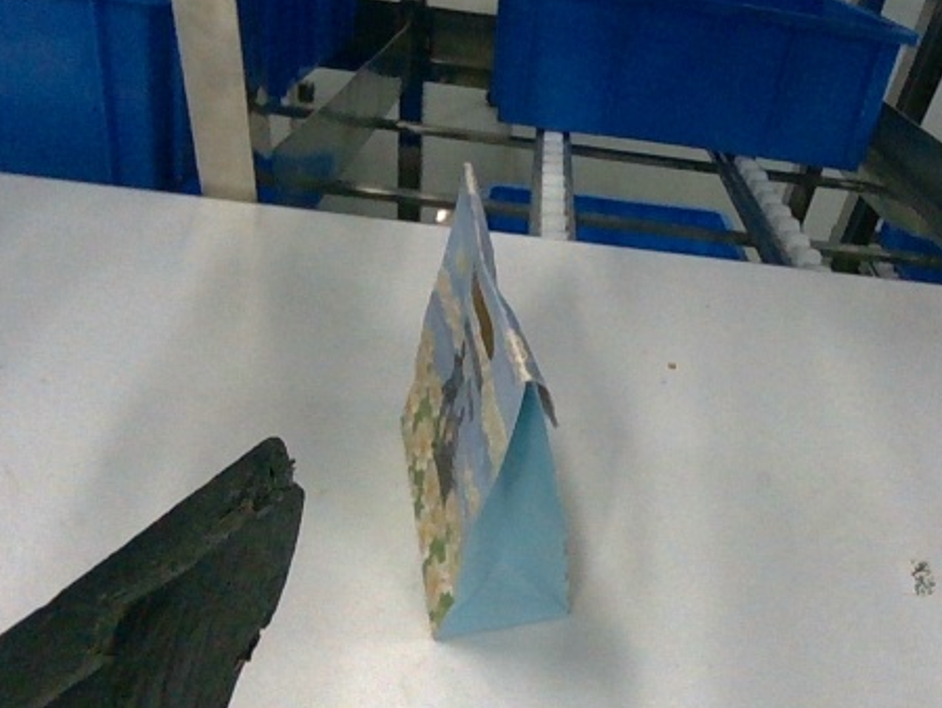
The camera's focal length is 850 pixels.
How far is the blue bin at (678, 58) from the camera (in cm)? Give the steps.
Physical span ≈ 44.2 cm
Edges: (496, 33), (884, 88)
Span in pixels = √((884 - 496)² + (88 - 33)²) = 392 px
Depth = focal length × physical span / span in pixels = 850 × 44.2 / 392 = 95.8 cm
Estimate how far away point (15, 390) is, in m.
0.417
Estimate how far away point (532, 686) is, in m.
0.331
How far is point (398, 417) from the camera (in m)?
0.433
